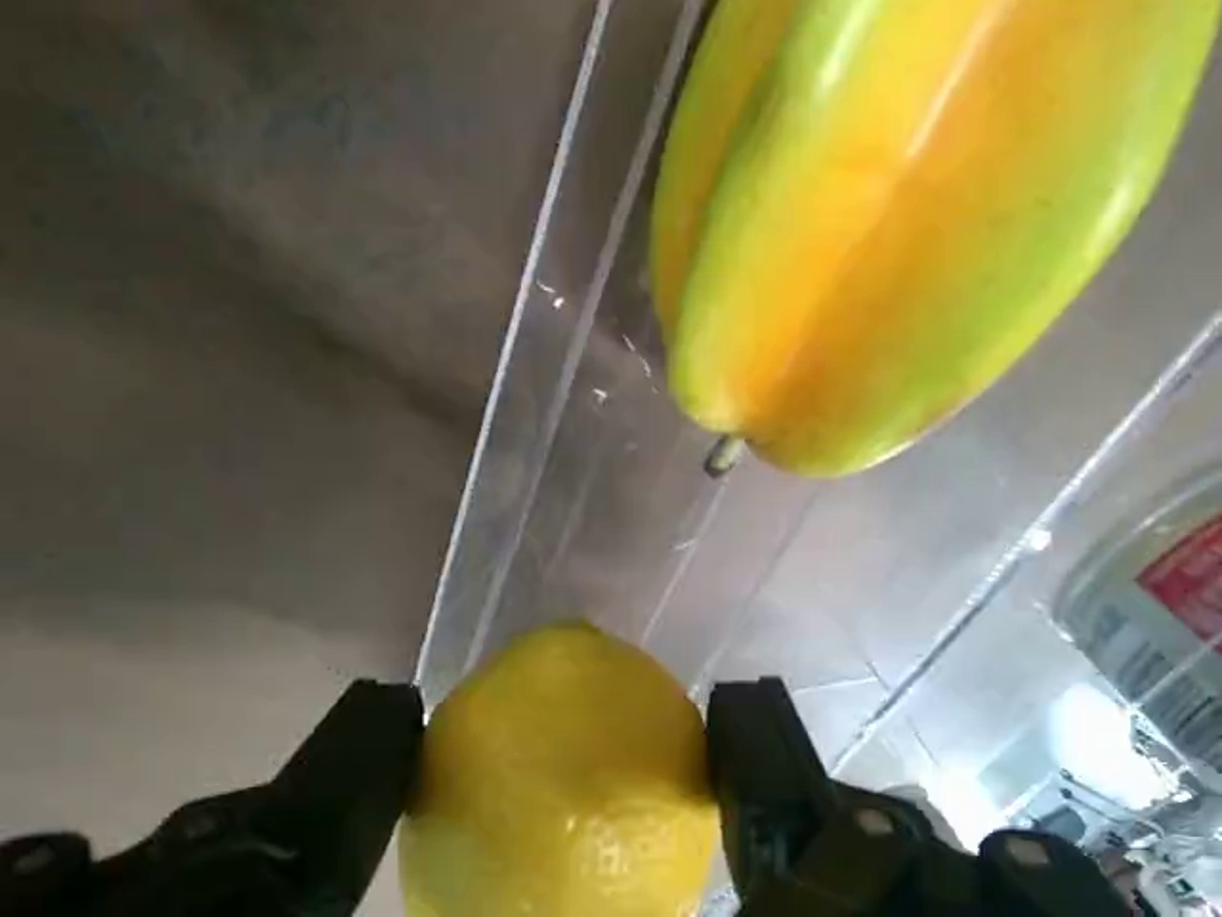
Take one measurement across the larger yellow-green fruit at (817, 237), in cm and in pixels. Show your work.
Real size ≈ 6.6 cm
Edge pixels: (650, 237), (1123, 237)
Size in the image = 1123 - 650 = 473 px
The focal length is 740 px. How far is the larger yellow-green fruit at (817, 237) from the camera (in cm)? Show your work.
Distance from the camera = focal length × real size / size in the image = 740 × 6.6 / 473 = 10.3 cm
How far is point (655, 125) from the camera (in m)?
0.133
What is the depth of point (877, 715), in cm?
37.2
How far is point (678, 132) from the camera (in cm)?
11.7
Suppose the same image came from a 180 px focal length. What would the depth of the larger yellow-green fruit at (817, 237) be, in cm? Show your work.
Distance from the camera = focal length × real size / size in the image = 180 × 6.6 / 473 = 2.5 cm
